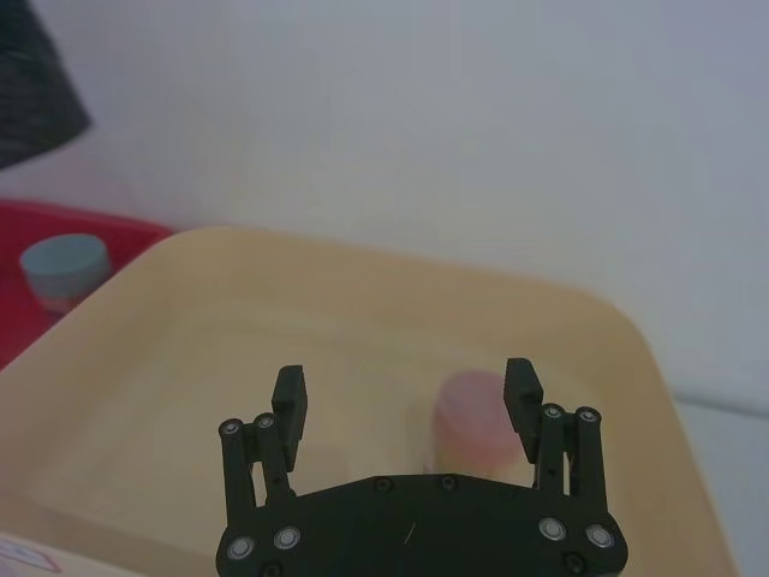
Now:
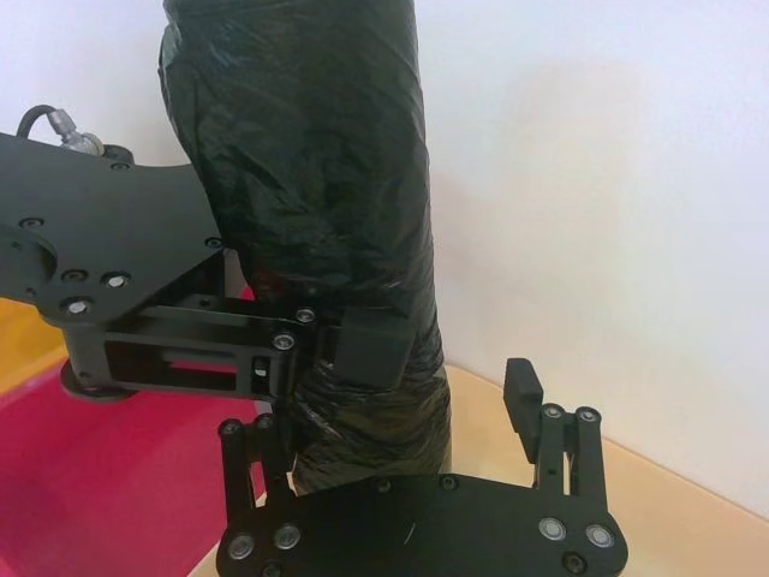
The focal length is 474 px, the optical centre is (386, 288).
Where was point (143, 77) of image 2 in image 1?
out of view
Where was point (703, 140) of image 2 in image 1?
out of view
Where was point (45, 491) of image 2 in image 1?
out of view
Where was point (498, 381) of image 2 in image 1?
[269, 233]
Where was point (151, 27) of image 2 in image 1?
out of view
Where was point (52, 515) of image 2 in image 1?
out of view
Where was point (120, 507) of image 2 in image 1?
out of view
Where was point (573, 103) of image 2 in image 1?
out of view
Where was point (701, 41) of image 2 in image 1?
out of view
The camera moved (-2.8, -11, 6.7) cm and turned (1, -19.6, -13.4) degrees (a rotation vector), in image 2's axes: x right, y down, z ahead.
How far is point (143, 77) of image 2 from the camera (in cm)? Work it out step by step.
In image 1: out of view, so can't triangulate
Estimated depth ≈ 39.3 cm
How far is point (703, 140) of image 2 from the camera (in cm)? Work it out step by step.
In image 1: out of view, so can't triangulate
Estimated depth ≈ 20.0 cm
